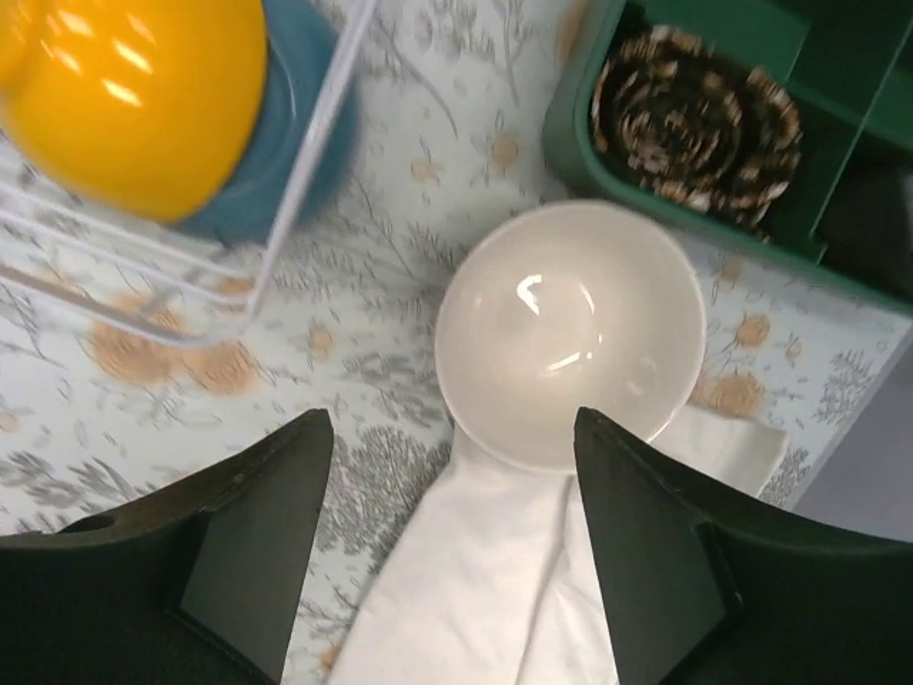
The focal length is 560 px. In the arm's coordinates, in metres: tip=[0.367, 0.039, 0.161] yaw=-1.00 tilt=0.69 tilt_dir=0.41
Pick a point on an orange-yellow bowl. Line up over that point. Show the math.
Orange-yellow bowl: at (131, 96)
Spot straight below the gripper: (420, 333)
Error right in the picture: about -0.094 m
Error up in the picture: about 0.092 m
Picture right, in the arm's axes = (cos(yaw), sin(yaw)) = (cos(-1.00), sin(-1.00)) = (0.540, -0.841)
Picture up, in the arm's axes = (-sin(yaw), cos(yaw)) = (0.841, 0.540)
Move = error right * picture right + error up * picture up = -0.094 * (0.540, -0.841) + 0.092 * (0.841, 0.540) = (0.027, 0.129) m
Goal = tip + move = (0.367, 0.039) + (0.027, 0.129) = (0.394, 0.168) m
Distance to move = sqrt(0.027^2 + 0.129^2) = 0.132 m
Lined up before moving (within 0.02 m)? 0.132 >= 0.02, so no
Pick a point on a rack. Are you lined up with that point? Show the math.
Rack: at (220, 284)
Spot straight below the gripper: (420, 333)
Error right in the picture: about -0.097 m
Error up in the picture: about 0.027 m
Picture right, in the arm's axes = (cos(yaw), sin(yaw)) = (cos(-1.00), sin(-1.00)) = (0.540, -0.841)
Picture up, in the arm's axes = (-sin(yaw), cos(yaw)) = (0.841, 0.540)
Move = error right * picture right + error up * picture up = -0.097 * (0.540, -0.841) + 0.027 * (0.841, 0.540) = (-0.030, 0.096) m
Goal = tip + move = (0.367, 0.039) + (-0.030, 0.096) = (0.337, 0.135) m
Distance to move = sqrt((-0.030)^2 + 0.096^2) = 0.101 m
Lined up (within 0.02 m)? 0.101 >= 0.02, so no
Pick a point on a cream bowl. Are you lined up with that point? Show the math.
Cream bowl: at (572, 310)
Spot straight below the gripper: (420, 333)
Error right in the picture: about 0.080 m
Error up in the picture: about 0.010 m
Picture right, in the arm's axes = (cos(yaw), sin(yaw)) = (cos(-1.00), sin(-1.00)) = (0.540, -0.841)
Picture up, in the arm's axes = (-sin(yaw), cos(yaw)) = (0.841, 0.540)
Move = error right * picture right + error up * picture up = 0.080 * (0.540, -0.841) + 0.010 * (0.841, 0.540) = (0.052, -0.062) m
Goal = tip + move = (0.367, 0.039) + (0.052, -0.062) = (0.419, -0.023) m
Distance to move = sqrt(0.052^2 + (-0.062)^2) = 0.081 m
Lined up (within 0.02 m)? 0.081 >= 0.02, so no
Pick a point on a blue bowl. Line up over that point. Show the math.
Blue bowl: at (238, 214)
Spot straight below the gripper: (420, 333)
Error right in the picture: about -0.073 m
Error up in the picture: about 0.058 m
Picture right, in the arm's axes = (cos(yaw), sin(yaw)) = (cos(-1.00), sin(-1.00)) = (0.540, -0.841)
Picture up, in the arm's axes = (-sin(yaw), cos(yaw)) = (0.841, 0.540)
Move = error right * picture right + error up * picture up = -0.073 * (0.540, -0.841) + 0.058 * (0.841, 0.540) = (0.009, 0.093) m
Goal = tip + move = (0.367, 0.039) + (0.009, 0.093) = (0.376, 0.132) m
Distance to move = sqrt(0.009^2 + 0.093^2) = 0.093 m
Lined up before moving (within 0.02 m)? 0.093 >= 0.02, so no
